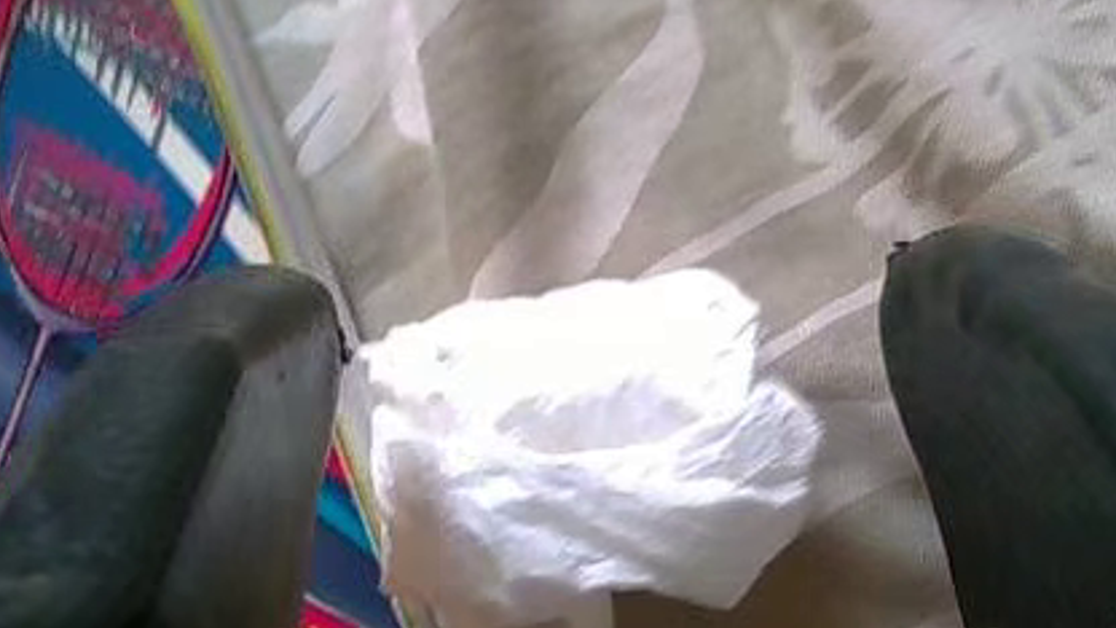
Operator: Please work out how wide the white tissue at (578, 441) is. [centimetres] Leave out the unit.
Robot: 3.1
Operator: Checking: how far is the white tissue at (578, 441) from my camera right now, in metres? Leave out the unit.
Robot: 0.099
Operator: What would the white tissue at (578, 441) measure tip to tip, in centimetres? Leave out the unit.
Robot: 4.4
